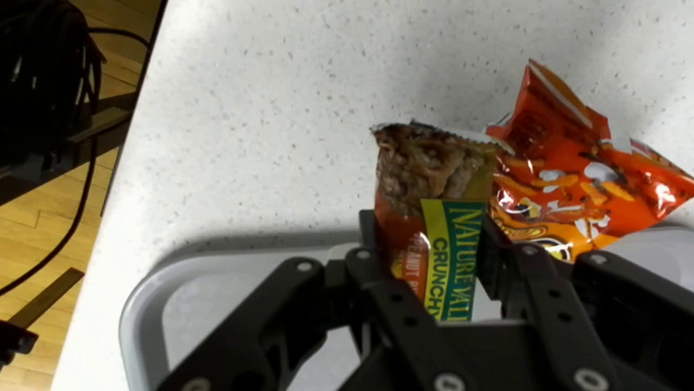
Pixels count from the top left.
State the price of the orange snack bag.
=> Can't tell from the photo
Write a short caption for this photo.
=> Robot gripper at a snack bar
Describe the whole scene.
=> A black gripper reaches in from the bottom of the view, with a Nature Valley Crunchy package between its fingers. A shiny orange snack bag lies to the right, and a grey tray sits below on a white speckled surface. At the left, past the edge of the surface, there are dark cables and a wooden floor.
Estimate the distance between the camera and the point @ x=433, y=168.
=> 5.5 inches
